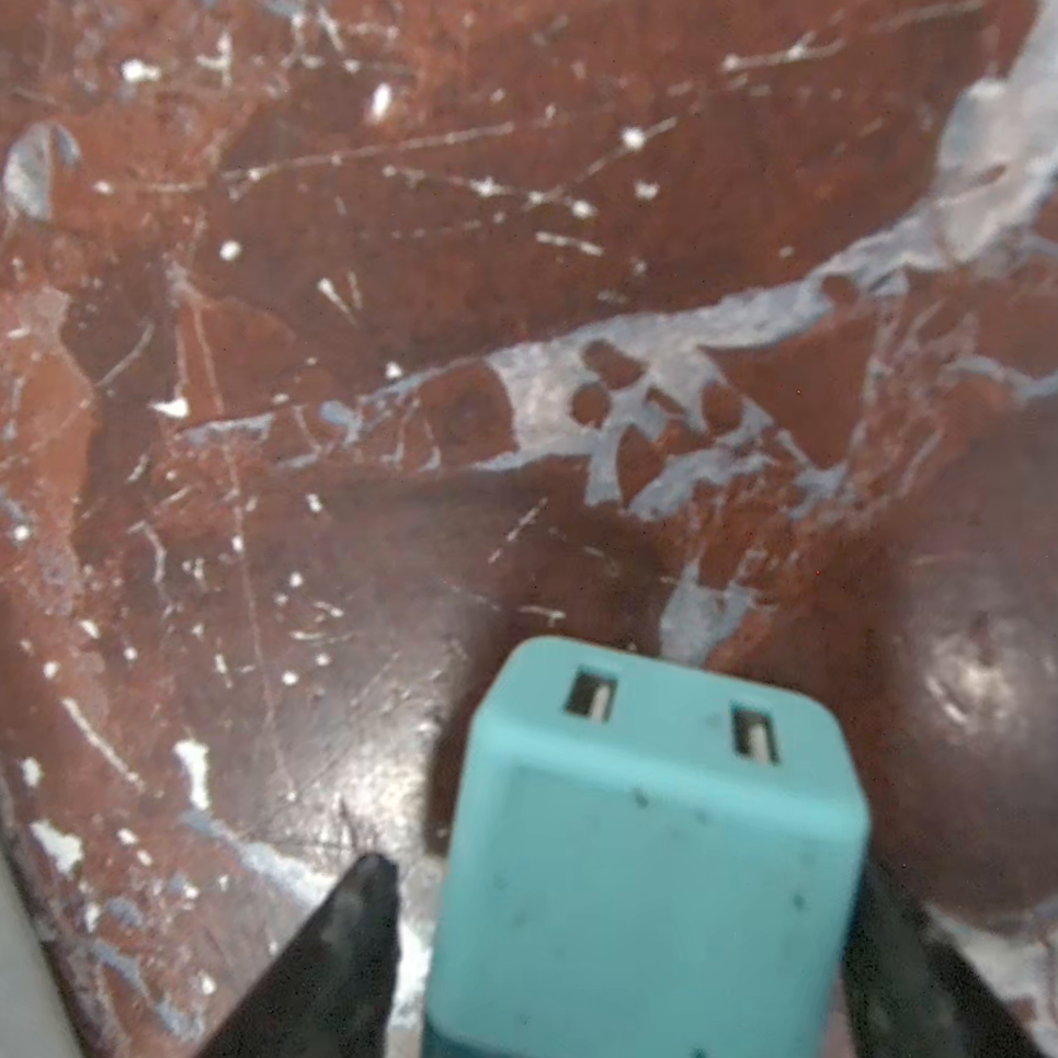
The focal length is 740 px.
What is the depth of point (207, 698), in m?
0.105
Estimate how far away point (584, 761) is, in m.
0.072
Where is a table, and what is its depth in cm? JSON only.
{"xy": [721, 145], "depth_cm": 8.3}
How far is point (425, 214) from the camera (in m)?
0.089
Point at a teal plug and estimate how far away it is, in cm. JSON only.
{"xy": [653, 805], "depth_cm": 7.1}
